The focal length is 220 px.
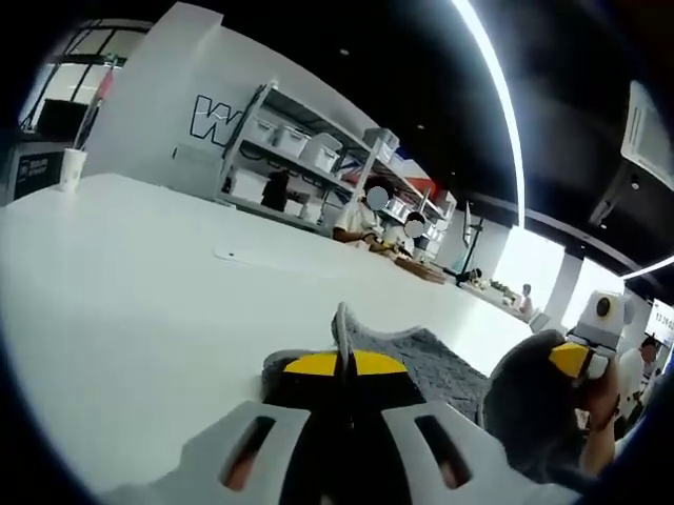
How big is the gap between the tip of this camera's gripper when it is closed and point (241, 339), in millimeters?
93

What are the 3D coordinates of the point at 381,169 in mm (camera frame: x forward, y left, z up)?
(3078, -603, 1215)

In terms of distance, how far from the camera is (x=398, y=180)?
326.3 centimetres

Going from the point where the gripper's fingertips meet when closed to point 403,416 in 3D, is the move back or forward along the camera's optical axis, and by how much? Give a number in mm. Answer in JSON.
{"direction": "back", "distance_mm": 72}

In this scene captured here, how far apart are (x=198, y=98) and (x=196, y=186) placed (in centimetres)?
108.4

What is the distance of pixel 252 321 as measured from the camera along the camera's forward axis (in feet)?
0.650

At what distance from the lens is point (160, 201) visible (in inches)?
17.48

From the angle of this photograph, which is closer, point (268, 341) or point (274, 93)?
point (268, 341)

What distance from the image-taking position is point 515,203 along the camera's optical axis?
12.436ft

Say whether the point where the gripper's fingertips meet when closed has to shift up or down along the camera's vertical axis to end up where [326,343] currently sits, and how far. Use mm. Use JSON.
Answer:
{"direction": "down", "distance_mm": 44}

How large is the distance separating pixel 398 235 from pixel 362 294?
73.61 inches

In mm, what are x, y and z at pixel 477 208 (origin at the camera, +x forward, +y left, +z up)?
(4813, -3472, 1114)

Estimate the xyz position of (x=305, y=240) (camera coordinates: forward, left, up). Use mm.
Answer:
(853, 134, 48)

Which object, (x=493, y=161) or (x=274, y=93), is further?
(x=493, y=161)

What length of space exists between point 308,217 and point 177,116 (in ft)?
6.601

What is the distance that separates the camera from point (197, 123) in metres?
1.743

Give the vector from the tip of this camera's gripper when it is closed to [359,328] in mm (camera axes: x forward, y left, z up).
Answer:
(153, -27, -48)

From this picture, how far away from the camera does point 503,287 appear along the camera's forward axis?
296.3 centimetres

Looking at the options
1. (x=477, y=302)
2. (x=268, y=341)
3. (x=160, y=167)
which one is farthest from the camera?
(x=160, y=167)

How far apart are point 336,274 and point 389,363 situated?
0.440m

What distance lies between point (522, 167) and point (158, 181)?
174.21 inches

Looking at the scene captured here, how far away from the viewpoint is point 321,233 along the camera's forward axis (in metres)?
1.999

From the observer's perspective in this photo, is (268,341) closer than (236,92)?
Yes

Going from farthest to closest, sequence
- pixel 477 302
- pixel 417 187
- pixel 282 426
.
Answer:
pixel 417 187 → pixel 477 302 → pixel 282 426

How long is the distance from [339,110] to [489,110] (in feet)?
6.717

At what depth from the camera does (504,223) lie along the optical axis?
443.8cm

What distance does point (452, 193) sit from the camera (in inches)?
193.92
